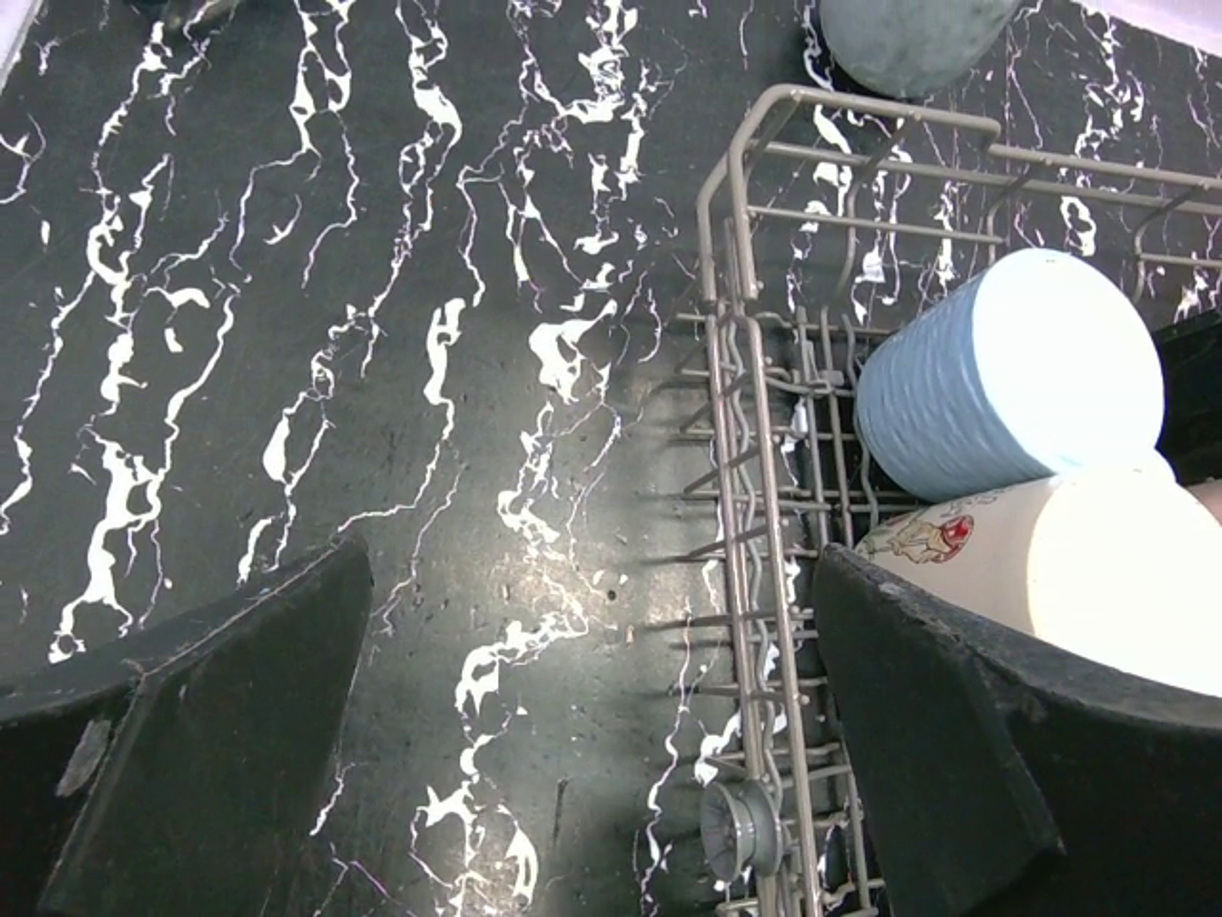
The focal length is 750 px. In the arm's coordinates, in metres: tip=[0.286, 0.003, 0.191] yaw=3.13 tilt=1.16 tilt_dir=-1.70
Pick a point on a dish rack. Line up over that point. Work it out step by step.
Dish rack: pixel (795, 486)
Spot straight below the gripper: (484, 619)
Offset right in the picture ≈ 0.146 m
Offset up in the picture ≈ 0.067 m
Picture right, in the arm's axes = (cos(yaw), sin(yaw)) = (cos(3.13), sin(3.13)) = (-1.000, 0.012)
Picture up, in the arm's axes = (-sin(yaw), cos(yaw)) = (-0.012, -1.000)
Move = offset right × picture right + offset up × picture up = 0.146 × (-1.000, 0.012) + 0.067 × (-0.012, -1.000) = (-0.147, -0.065) m
New position = tip + move = (0.286, 0.003) + (-0.147, -0.065) = (0.139, -0.062) m
Length of the move = √((-0.147)² + (-0.065)²) = 0.161 m
Lined up before the move (within 0.02 m)? 0.161 ≥ 0.02, so no
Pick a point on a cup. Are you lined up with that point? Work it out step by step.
Cup: pixel (1028, 377)
Spot straight below the gripper: (484, 619)
Offset right in the picture ≈ 0.194 m
Offset up in the picture ≈ 0.089 m
Picture right, in the arm's axes = (cos(yaw), sin(yaw)) = (cos(3.13), sin(3.13)) = (-1.000, 0.012)
Picture up, in the arm's axes = (-sin(yaw), cos(yaw)) = (-0.012, -1.000)
Move = offset right × picture right + offset up × picture up = 0.194 × (-1.000, 0.012) + 0.089 × (-0.012, -1.000) = (-0.195, -0.087) m
New position = tip + move = (0.286, 0.003) + (-0.195, -0.087) = (0.091, -0.084) m
Length of the move = √((-0.195)² + (-0.087)²) = 0.214 m
Lined up (within 0.02 m)? 0.214 ≥ 0.02, so no
